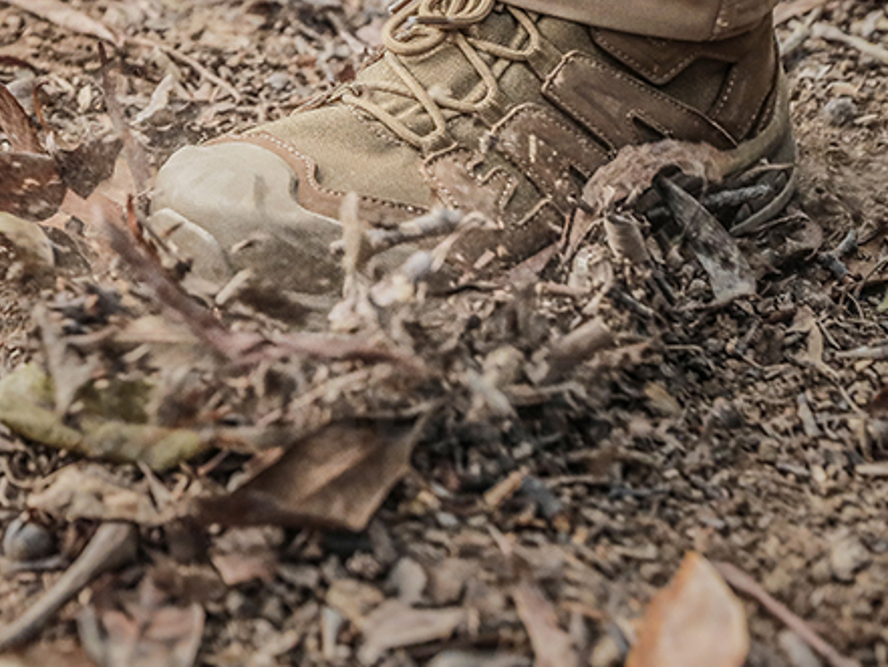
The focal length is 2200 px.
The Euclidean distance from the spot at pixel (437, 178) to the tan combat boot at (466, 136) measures 0.023 m.
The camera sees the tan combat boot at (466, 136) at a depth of 0.910 m.
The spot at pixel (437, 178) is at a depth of 0.901 m.
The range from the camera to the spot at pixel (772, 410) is 0.855 m.
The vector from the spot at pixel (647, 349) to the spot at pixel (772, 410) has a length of 0.056 m.
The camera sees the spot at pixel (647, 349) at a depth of 0.850 m.
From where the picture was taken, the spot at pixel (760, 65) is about 0.940 m away.
